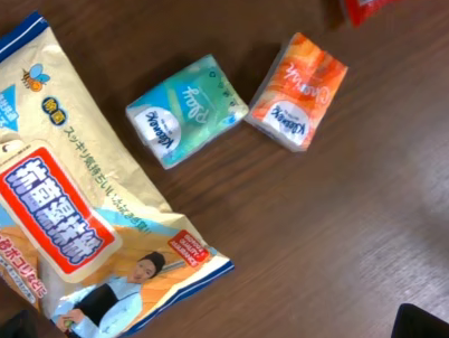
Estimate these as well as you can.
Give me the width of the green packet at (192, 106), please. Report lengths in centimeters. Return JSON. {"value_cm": 5.3}
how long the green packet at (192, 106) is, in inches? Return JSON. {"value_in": 3.0}
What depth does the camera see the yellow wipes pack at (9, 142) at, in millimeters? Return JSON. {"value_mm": 241}
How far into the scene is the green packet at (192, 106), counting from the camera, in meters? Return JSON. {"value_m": 0.262}
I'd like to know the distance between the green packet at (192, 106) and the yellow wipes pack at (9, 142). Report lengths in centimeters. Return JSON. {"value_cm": 12.6}
